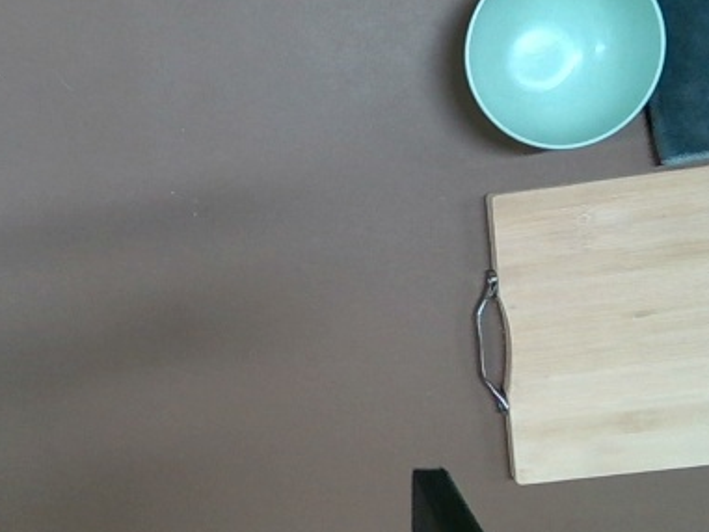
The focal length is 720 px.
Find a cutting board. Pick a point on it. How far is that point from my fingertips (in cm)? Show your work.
Where the fingertips would meet: pixel (202, 482), depth ≈ 16.4 cm
Cutting board: pixel (665, 328), depth ≈ 54.9 cm
Ahead = object depth - fingertip depth = 54.9 - 16.4 = 38.5 cm
Right of the fingertips ≈ 33.0 cm
Down from the fingertips ≈ 2.3 cm
Total distance = sqrt(ahead^2 + right^2 + down^2) = sqrt(38.5^2 + 33.0^2 + 2.3^2) = 50.8 cm
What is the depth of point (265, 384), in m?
0.58
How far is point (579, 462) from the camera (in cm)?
57.0
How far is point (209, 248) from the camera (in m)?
0.57
